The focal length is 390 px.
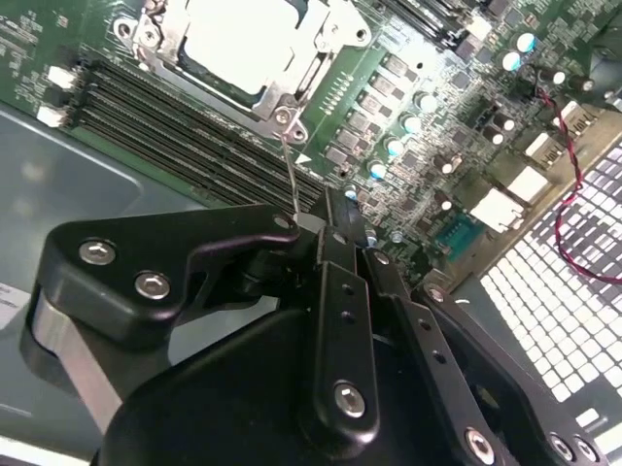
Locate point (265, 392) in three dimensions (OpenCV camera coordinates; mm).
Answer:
(-7, 28, 65)

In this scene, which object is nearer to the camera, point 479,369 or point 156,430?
point 156,430

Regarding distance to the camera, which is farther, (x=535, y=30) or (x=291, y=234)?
(x=535, y=30)

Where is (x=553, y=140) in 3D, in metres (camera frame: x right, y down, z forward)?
(0.122, -0.046, 0.191)

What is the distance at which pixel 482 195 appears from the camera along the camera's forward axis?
194 millimetres

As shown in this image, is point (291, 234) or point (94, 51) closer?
point (291, 234)

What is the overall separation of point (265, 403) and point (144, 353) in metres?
0.024

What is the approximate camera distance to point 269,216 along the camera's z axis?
0.366ft

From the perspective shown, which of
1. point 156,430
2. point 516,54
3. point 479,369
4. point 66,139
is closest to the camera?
point 156,430

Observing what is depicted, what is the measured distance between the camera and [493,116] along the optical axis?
191 mm

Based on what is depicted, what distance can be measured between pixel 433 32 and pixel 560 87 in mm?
72

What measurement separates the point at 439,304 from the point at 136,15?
0.180 meters

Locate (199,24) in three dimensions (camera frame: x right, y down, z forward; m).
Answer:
(-0.049, -0.093, 0.171)

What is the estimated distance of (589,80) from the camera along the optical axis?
0.181 m

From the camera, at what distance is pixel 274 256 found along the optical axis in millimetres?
107

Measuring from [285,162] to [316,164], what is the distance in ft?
0.056

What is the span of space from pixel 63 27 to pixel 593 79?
0.256 metres

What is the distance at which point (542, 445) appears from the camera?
7.6cm

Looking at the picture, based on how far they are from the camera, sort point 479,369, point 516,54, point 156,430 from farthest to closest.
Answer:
point 516,54 → point 479,369 → point 156,430

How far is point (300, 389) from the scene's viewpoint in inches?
2.62

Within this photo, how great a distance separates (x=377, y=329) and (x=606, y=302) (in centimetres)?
10.2

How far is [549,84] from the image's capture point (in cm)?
18.7

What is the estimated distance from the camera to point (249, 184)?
21.6 cm
